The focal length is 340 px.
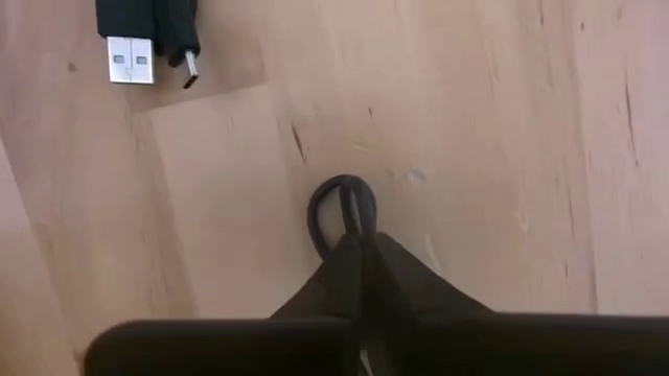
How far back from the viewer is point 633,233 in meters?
0.11

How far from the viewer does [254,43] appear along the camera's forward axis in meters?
0.10

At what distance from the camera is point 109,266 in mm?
114

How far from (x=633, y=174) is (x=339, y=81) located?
0.313ft

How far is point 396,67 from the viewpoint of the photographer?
10.0 cm

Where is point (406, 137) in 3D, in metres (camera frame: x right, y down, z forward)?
(0.023, -0.016, 0.103)

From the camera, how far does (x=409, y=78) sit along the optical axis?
0.10 metres

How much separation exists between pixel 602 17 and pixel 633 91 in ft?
0.08

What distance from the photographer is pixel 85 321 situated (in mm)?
117

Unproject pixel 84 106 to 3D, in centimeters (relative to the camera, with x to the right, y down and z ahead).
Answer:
(-7.7, -2.6, 10.4)

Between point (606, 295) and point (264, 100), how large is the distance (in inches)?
5.01

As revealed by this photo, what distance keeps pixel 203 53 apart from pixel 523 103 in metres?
0.10

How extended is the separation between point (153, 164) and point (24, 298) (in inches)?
2.68

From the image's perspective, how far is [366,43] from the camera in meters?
0.10

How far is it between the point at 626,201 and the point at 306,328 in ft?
0.39

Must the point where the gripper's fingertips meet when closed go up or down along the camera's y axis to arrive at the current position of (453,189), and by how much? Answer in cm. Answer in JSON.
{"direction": "up", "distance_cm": 1.9}

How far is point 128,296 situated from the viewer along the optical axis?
11.5 cm

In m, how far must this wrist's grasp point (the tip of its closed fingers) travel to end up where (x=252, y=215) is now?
0.04

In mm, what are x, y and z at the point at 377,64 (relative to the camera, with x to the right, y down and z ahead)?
(14, -37, 100)

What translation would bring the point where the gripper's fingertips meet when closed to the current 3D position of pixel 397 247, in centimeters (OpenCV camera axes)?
(0.8, -0.3, -1.5)

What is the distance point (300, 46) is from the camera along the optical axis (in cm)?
10.0

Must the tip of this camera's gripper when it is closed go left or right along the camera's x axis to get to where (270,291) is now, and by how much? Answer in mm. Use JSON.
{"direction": "left", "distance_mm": 31}
